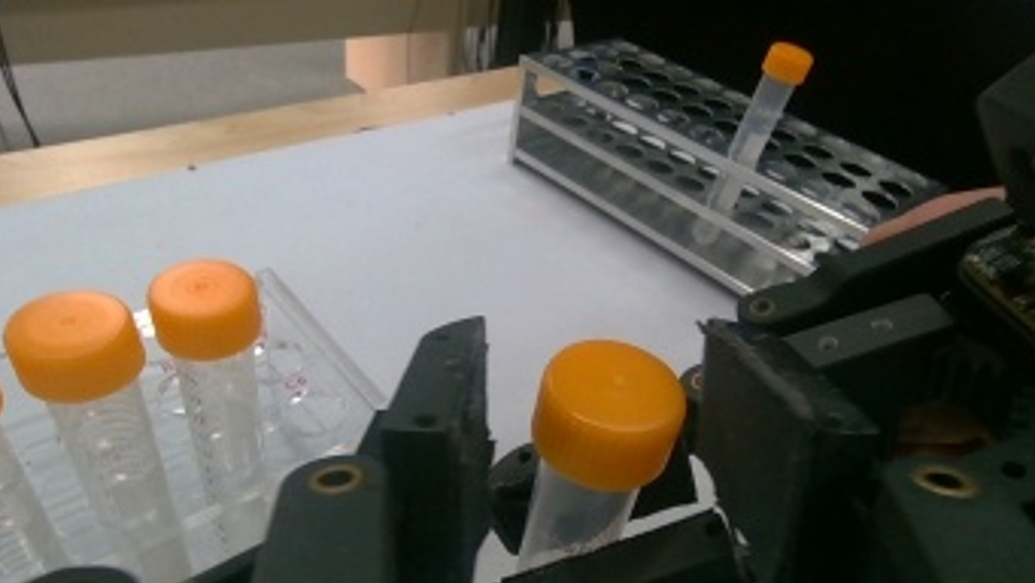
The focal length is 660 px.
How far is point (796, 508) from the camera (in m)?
0.074
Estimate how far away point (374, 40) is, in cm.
210.6
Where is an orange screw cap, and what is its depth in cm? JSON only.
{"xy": [74, 347], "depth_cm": 11.7}
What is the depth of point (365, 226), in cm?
37.8
